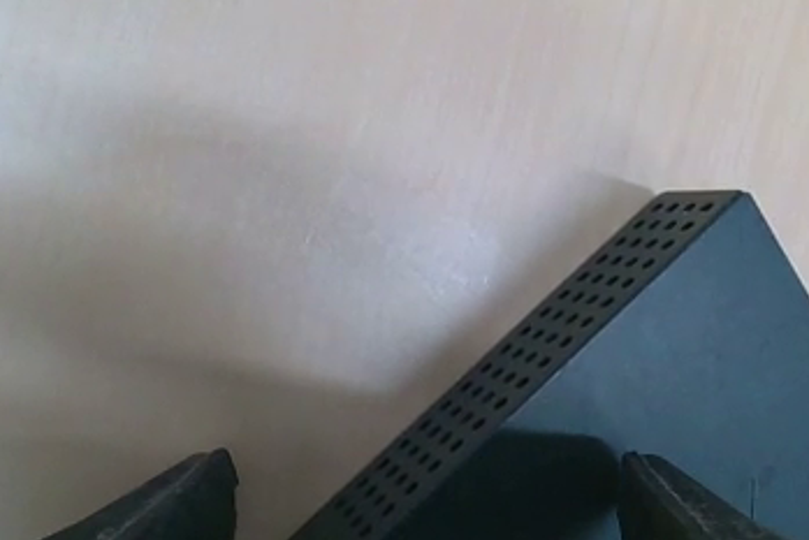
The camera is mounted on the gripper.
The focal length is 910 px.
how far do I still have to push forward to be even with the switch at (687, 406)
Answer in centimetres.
1.0 centimetres along the approach axis.
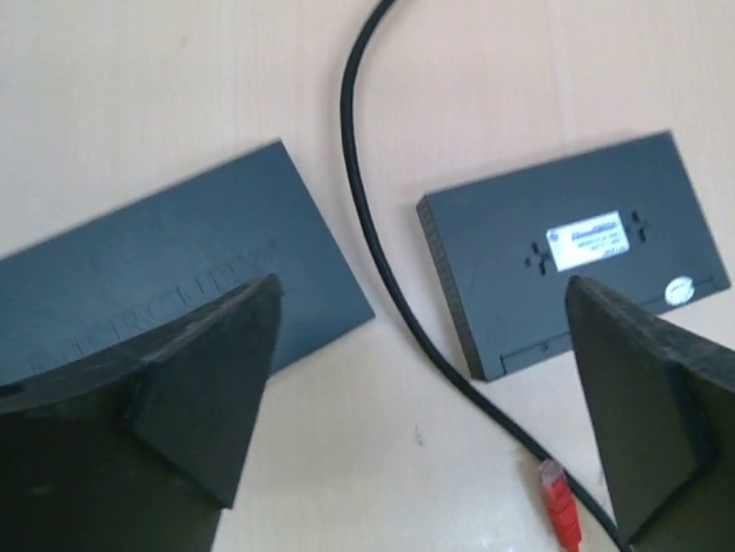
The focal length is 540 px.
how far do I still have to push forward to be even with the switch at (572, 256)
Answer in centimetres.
9.0 centimetres along the approach axis.
